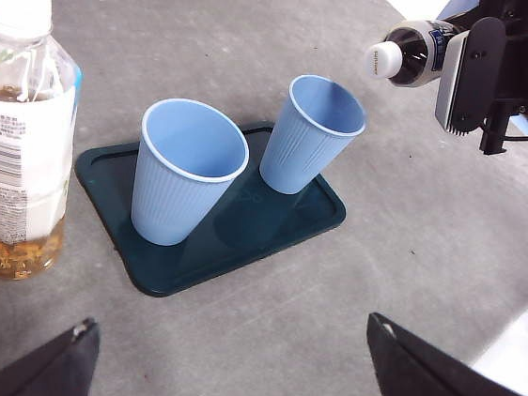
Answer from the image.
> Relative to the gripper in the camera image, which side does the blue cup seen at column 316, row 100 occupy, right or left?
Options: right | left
right
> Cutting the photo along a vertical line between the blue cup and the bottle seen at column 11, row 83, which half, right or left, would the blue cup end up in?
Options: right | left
right
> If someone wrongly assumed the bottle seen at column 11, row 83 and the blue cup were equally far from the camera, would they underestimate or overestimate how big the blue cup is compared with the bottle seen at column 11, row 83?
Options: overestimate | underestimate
underestimate
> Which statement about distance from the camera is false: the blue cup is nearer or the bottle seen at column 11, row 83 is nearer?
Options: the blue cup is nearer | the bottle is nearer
the blue cup is nearer
